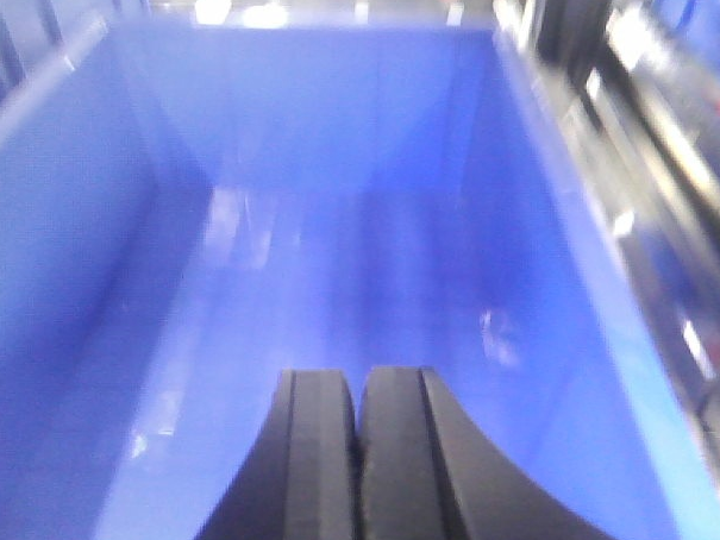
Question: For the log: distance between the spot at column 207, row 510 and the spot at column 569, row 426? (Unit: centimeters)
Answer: 21.4 centimeters

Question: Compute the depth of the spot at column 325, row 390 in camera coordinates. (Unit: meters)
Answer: 0.102 meters

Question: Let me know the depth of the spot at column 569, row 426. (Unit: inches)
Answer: 11.7 inches

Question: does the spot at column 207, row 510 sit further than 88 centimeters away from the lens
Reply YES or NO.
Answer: NO

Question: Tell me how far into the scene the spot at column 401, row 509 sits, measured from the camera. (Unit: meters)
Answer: 0.079 meters

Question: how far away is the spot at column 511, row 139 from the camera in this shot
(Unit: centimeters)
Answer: 41.9 centimeters

